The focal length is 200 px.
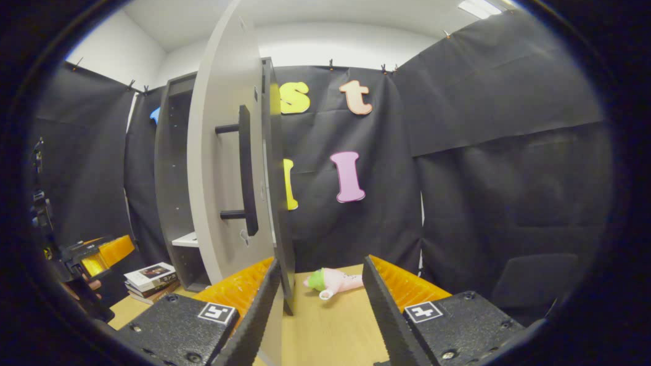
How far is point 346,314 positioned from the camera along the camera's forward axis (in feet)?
0.815

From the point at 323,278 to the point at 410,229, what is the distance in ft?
1.254

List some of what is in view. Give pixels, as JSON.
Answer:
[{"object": "dark bar handle", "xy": [246, 170]}]

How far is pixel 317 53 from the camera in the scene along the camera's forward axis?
0.661m

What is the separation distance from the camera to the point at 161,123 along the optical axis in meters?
0.207

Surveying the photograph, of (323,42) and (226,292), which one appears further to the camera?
(323,42)

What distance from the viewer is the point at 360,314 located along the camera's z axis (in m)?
0.245

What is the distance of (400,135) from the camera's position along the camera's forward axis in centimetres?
57.0

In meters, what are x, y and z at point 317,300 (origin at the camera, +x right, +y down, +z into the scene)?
(-0.013, 0.239, 0.295)

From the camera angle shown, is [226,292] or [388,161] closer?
[226,292]

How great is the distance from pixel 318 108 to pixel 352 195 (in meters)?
0.306

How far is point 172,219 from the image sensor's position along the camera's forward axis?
0.724 ft

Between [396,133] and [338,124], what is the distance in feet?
0.604

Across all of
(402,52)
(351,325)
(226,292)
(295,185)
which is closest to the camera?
(226,292)

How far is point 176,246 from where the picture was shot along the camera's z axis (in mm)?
215

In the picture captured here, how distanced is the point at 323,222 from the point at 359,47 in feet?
2.886

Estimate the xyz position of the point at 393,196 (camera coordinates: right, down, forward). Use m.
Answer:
(0.202, 0.045, 0.565)

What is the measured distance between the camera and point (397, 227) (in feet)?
1.868
